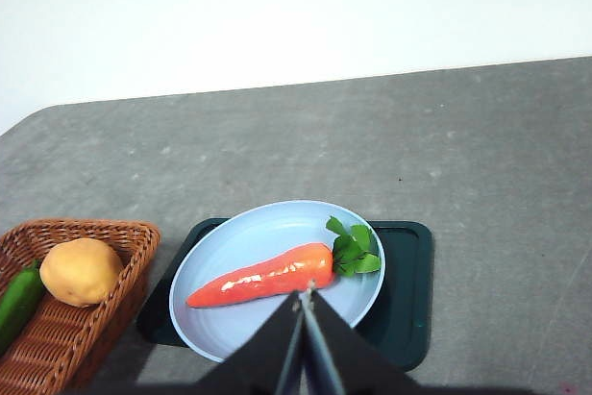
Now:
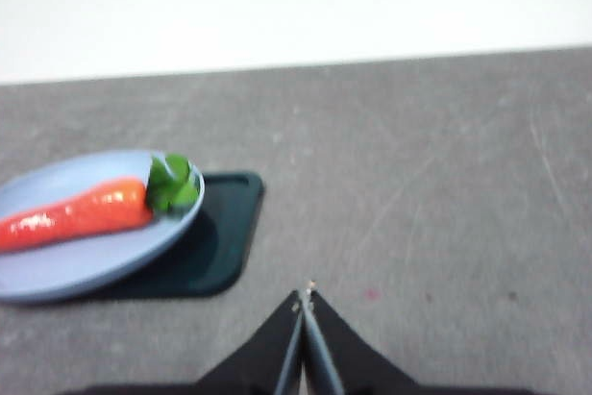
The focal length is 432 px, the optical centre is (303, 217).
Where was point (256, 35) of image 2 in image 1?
[400, 41]
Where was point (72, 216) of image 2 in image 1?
[273, 279]
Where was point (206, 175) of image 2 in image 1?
[374, 225]
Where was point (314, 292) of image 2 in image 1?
on the gripper
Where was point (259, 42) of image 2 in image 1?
[402, 48]
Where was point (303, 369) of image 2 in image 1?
on the gripper
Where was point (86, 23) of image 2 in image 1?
[235, 39]
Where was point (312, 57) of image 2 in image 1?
[460, 60]
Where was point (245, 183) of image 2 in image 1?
[414, 236]
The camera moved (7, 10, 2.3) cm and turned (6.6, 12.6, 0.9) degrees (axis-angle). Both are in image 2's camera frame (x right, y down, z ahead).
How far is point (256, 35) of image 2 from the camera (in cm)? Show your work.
Same point in image 1: (400, 41)
Lens distortion: small
With the camera's turn undone = (400, 41) rotated by (-6.6, -12.6, -0.9) degrees = (299, 99)
Shift in y = 99 − 35 = 64 px
Pixels from centre = 99 − 217 = -118 px
Depth = (focal length × move down − pixels from centre × move ahead) ÷ shift = (432 × 10 − (-118) × 2.3) ÷ 64 = (4320 − (-271.4)) ÷ 64 = 4591.4 ÷ 64 = 71.7 cm
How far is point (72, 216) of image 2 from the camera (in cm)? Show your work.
Same point in image 1: (273, 279)
Lens distortion: small
With the camera's turn undone = (273, 279) rotated by (-6.6, -12.6, -0.9) degrees = (174, 336)
Shift in y = 336 − 216 = 120 px
Pixels from centre = 336 − 217 = 119 px
Depth = (focal length × move down − pixels from centre × move ahead) ÷ shift = (432 × 10 − 119 × 2.3) ÷ 120 = (4320 − 273.7) ÷ 120 = 4046.3 ÷ 120 = 33.7 cm
